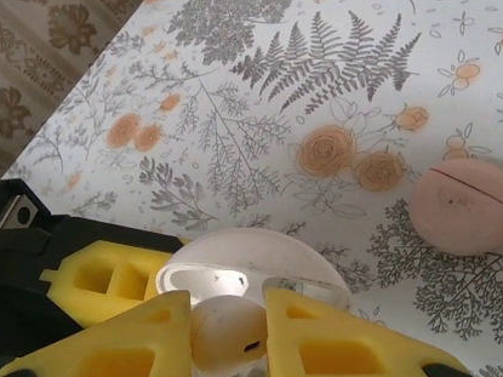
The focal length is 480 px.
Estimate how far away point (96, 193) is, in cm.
42.2
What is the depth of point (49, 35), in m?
0.614
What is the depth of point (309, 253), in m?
0.114
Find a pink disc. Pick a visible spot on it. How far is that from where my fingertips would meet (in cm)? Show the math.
Where the fingertips would meet: at (227, 314), depth ≈ 9.3 cm
Pink disc: at (463, 205), depth ≈ 22.4 cm
Ahead = object depth - fingertip depth = 22.4 - 9.3 = 13.1 cm
Right of the fingertips ≈ 11.4 cm
Down from the fingertips ≈ -0.2 cm
Straight-line distance = sqrt(ahead^2 + right^2 + down^2) = sqrt(13.1^2 + 11.4^2 + (-0.2)^2) = 17.4 cm
